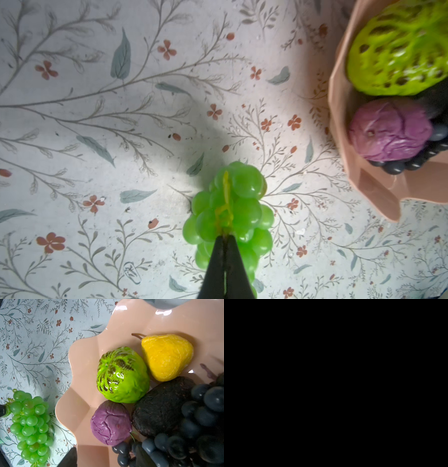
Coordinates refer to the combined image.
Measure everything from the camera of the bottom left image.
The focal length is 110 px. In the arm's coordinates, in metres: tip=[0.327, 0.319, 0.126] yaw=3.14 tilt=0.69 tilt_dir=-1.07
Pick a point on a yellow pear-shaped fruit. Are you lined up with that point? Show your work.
Yellow pear-shaped fruit: pixel (167, 355)
Spot straight below the gripper: (121, 437)
Error right in the image ≈ 0.057 m
Error up in the image ≈ 0.088 m
Image right, in the arm's axes = (cos(yaw), sin(yaw)) = (cos(3.14), sin(3.14)) = (-1.000, 0.002)
Image up, in the arm's axes = (-sin(yaw), cos(yaw)) = (-0.002, -1.000)
Move = error right * image right + error up * image up = 0.057 * (-1.000, 0.002) + 0.088 * (-0.002, -1.000) = (-0.057, -0.088) m
Target = tip + move = (0.327, 0.319) + (-0.057, -0.088) = (0.270, 0.231) m
Distance to move = sqrt((-0.057)^2 + (-0.088)^2) = 0.105 m
Lined up (within 0.02 m)? 0.105 >= 0.02, so no
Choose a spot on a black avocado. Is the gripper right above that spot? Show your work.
Black avocado: pixel (161, 405)
Spot straight below the gripper: (121, 437)
Error right in the image ≈ 0.048 m
Error up in the image ≈ 0.038 m
Image right, in the arm's axes = (cos(yaw), sin(yaw)) = (cos(3.14), sin(3.14)) = (-1.000, 0.002)
Image up, in the arm's axes = (-sin(yaw), cos(yaw)) = (-0.002, -1.000)
Move = error right * image right + error up * image up = 0.048 * (-1.000, 0.002) + 0.038 * (-0.002, -1.000) = (-0.048, -0.038) m
Target = tip + move = (0.327, 0.319) + (-0.048, -0.038) = (0.279, 0.281) m
Distance to move = sqrt((-0.048)^2 + (-0.038)^2) = 0.061 m
Lined up (within 0.02 m)? 0.061 >= 0.02, so no
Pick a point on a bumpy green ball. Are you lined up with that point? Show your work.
Bumpy green ball: pixel (122, 375)
Spot straight below the gripper: (121, 437)
Error right in the image ≈ 0.009 m
Error up in the image ≈ 0.069 m
Image right, in the arm's axes = (cos(yaw), sin(yaw)) = (cos(3.14), sin(3.14)) = (-1.000, 0.002)
Image up, in the arm's axes = (-sin(yaw), cos(yaw)) = (-0.002, -1.000)
Move = error right * image right + error up * image up = 0.009 * (-1.000, 0.002) + 0.069 * (-0.002, -1.000) = (-0.009, -0.069) m
Target = tip + move = (0.327, 0.319) + (-0.009, -0.069) = (0.318, 0.250) m
Distance to move = sqrt((-0.009)^2 + (-0.069)^2) = 0.070 m
Lined up (within 0.02 m)? 0.070 >= 0.02, so no
